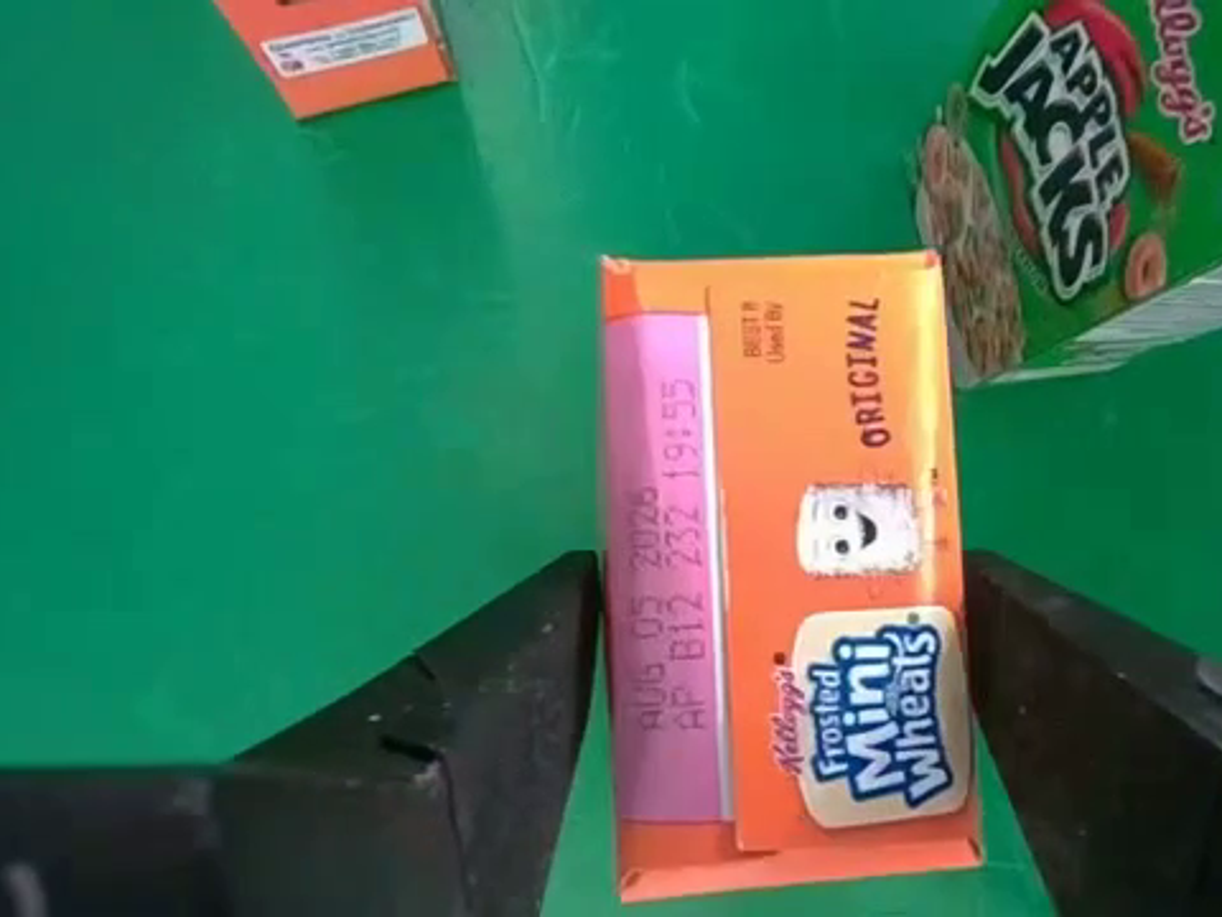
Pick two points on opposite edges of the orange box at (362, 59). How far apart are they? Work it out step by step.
Actual size ≈ 4.5 cm
Endpoints: (255, 59), (449, 59)
Apparent size = 449 - 255 = 194 px
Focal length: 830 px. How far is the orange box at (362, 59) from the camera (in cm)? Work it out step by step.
Distance from the camera = focal length * actual size / apparent size = 830 * 4.5 / 194 = 19.3 cm
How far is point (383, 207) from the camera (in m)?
0.215
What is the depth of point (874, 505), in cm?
9.3
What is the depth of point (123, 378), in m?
0.202
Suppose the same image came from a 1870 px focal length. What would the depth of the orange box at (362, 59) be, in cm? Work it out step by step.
Distance from the camera = focal length * actual size / apparent size = 1870 * 4.5 / 194 = 43.4 cm
